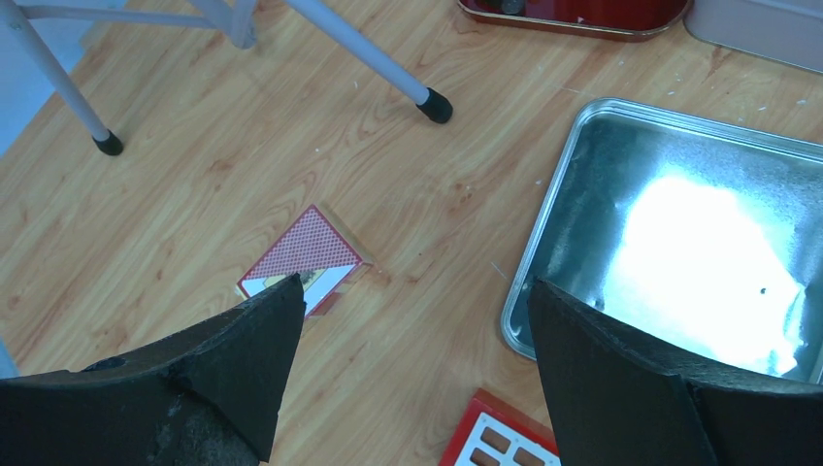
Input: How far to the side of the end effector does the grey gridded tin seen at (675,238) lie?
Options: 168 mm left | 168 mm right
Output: 168 mm right
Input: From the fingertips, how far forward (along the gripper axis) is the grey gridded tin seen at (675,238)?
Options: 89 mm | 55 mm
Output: 89 mm
